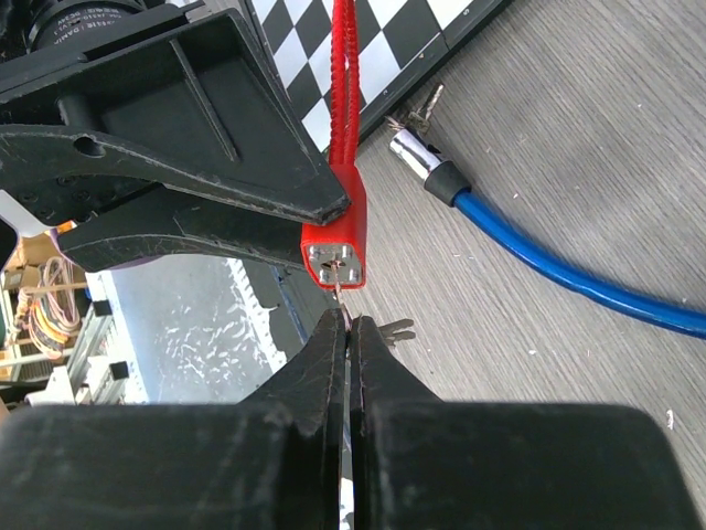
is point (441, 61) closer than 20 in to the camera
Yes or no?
Yes
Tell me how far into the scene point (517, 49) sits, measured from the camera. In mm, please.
Looks like 279 mm.
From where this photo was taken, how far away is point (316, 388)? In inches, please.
The depth is 3.3 in.
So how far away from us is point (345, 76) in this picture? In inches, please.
Its depth is about 6.6 in.
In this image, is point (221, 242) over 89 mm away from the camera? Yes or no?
Yes
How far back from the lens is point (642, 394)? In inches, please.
Depth: 9.6 in.
